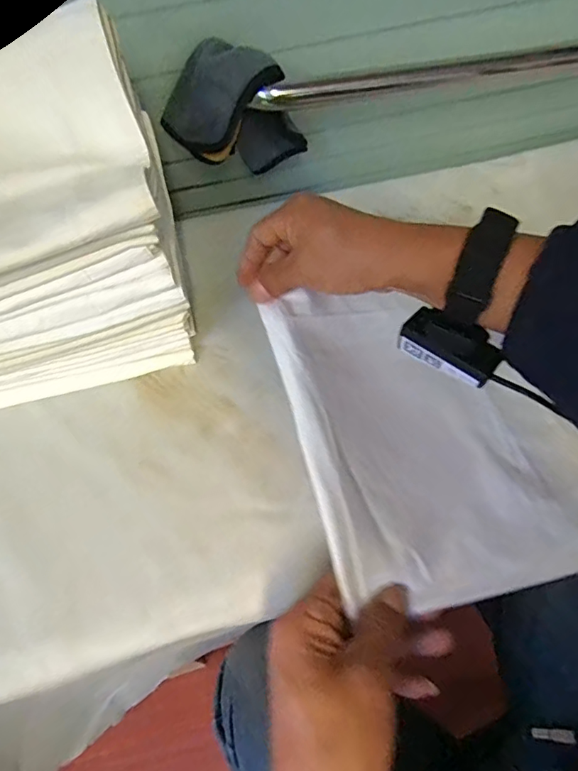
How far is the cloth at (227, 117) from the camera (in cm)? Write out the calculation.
Edges: (161, 125), (295, 125)
Real size ≈ 12.7 cm
Size in the image = 295 − 161 = 134 px
Focal length ≈ 500 px
Distance = focal length × real size ÷ size in the image = 500 × 12.7 ÷ 134 = 47.4 cm
